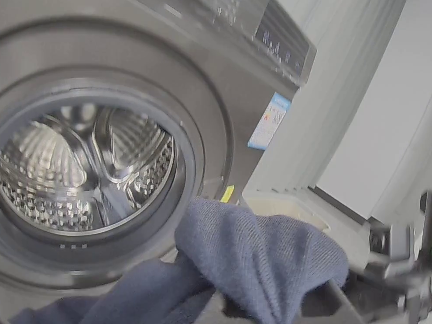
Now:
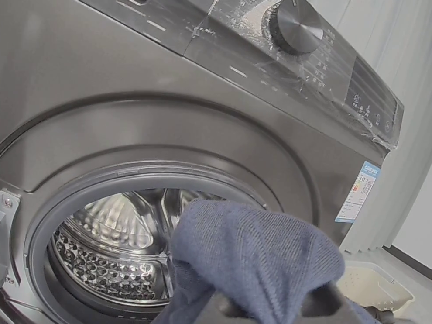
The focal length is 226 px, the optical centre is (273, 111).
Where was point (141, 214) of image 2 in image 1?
[74, 151]
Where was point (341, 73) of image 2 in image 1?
[253, 11]
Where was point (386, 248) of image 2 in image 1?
[310, 188]
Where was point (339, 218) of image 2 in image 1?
[251, 143]
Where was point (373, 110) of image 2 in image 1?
[283, 47]
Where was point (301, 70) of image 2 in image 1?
[214, 5]
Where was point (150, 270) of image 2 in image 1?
[86, 207]
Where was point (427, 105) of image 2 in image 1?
[356, 60]
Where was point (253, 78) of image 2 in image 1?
[171, 8]
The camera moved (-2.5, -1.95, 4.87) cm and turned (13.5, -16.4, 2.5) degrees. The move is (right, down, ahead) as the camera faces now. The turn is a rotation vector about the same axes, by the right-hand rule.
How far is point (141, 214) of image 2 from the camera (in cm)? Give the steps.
In image 1: (74, 151)
Lens distortion: too large to triangulate
Depth ≈ 45.6 cm
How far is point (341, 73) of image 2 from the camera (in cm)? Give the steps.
In image 1: (253, 11)
Lens distortion: too large to triangulate
Depth ≈ 27.2 cm
